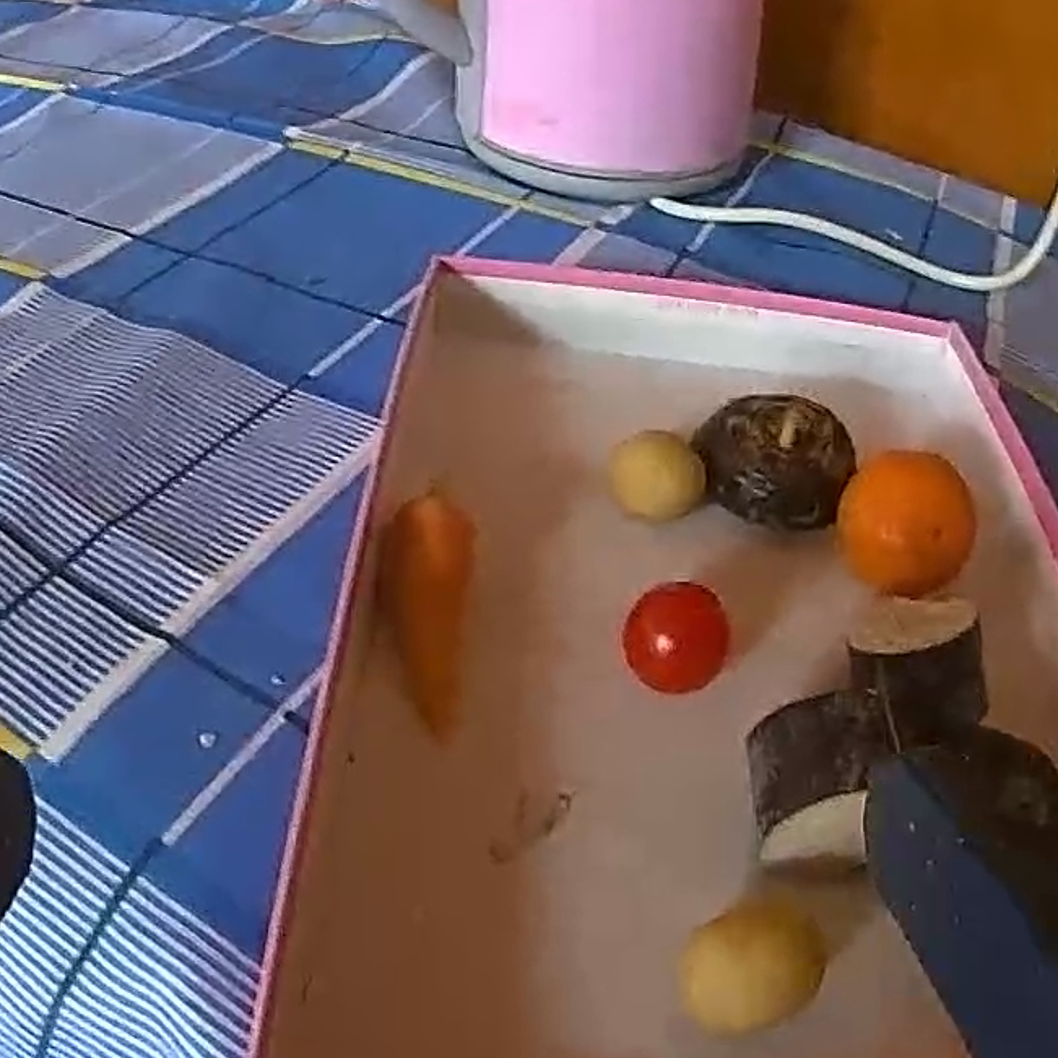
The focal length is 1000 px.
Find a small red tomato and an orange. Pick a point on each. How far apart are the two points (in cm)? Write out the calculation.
Small red tomato: at (676, 633), depth ≈ 22.0 cm
Orange: at (902, 524), depth ≈ 23.8 cm
Offset across the image ≈ 6.9 cm
Depth offset = 23.8 - 22.0 = 1.8 cm
Distance = sqrt(offset across the image^2 + depth offset^2) = sqrt(6.9^2 + 1.8^2) = 7.1 cm
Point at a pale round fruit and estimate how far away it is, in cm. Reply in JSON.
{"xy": [748, 962], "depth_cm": 15.6}
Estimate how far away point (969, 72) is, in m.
0.487
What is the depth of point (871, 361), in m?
0.327
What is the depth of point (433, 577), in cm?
23.4
